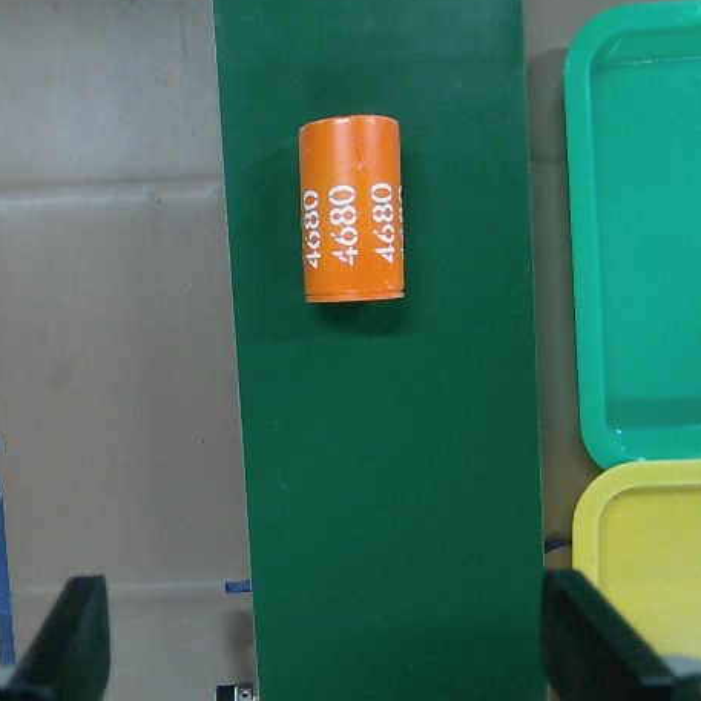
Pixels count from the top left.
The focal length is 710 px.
Is the fingertip distance to the yellow tray at [661, 528] shorter than 10 inches?
No

How far are you from the green tray at [658, 72]? Measure from the fingertips.
15.2 inches

Aligning with the cylinder. Lateral correction? Vertical correction?
Right by 0.9 inches and up by 4.9 inches

please estimate depth for the cylinder
12.3 inches

